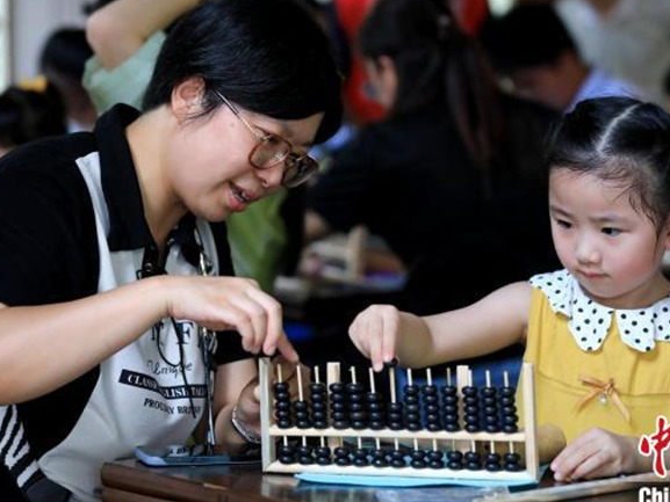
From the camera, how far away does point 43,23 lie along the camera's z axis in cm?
600

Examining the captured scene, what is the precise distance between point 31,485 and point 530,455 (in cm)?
82

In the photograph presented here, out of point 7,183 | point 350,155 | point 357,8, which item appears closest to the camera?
point 7,183

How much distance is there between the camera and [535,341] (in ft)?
7.97

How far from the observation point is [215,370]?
98.4 inches

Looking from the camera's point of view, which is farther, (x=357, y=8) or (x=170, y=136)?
(x=357, y=8)

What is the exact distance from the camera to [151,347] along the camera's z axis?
2.30 meters

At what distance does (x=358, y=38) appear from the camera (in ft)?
14.6

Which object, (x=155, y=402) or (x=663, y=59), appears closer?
(x=155, y=402)

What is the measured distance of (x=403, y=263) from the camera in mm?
4479

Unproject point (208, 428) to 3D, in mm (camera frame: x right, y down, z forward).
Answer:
(-211, 296, 2403)

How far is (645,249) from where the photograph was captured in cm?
230

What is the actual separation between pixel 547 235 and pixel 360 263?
53.4 inches

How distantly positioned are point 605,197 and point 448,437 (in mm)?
516

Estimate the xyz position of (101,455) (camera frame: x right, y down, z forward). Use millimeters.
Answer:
(-369, 323, 2281)

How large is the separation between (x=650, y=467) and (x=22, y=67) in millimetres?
4467

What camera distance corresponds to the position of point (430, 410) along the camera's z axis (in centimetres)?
205

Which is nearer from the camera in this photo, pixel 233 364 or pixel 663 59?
pixel 233 364

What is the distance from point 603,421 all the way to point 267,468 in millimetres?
607

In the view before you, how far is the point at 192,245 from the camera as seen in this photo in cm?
244

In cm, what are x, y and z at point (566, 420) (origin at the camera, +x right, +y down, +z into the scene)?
(38, 28, 238)

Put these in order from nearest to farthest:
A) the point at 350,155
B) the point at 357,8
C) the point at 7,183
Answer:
the point at 7,183 < the point at 350,155 < the point at 357,8

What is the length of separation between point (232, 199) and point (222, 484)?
49cm
